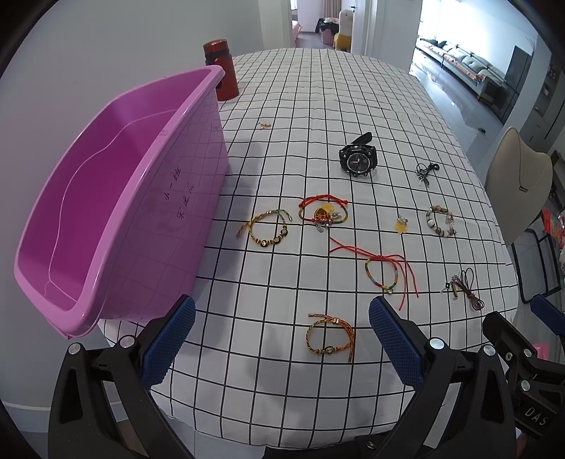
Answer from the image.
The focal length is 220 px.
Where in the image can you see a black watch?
357,159
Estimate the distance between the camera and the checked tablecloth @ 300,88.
Depth: 52.2 cm.
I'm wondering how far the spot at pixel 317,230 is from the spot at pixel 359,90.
Roughly 51.3 cm in a straight line.
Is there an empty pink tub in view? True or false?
True
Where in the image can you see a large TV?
The camera can't see the large TV from here.
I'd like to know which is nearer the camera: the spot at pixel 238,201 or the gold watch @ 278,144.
I don't see a gold watch.
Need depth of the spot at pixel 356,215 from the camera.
Roughly 32.2 cm from the viewpoint.
